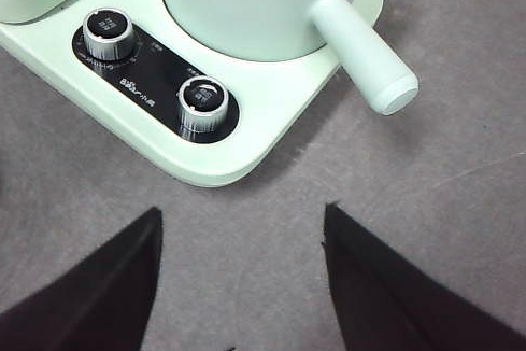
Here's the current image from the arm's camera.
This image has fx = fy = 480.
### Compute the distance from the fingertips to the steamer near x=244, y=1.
21 cm in a straight line.

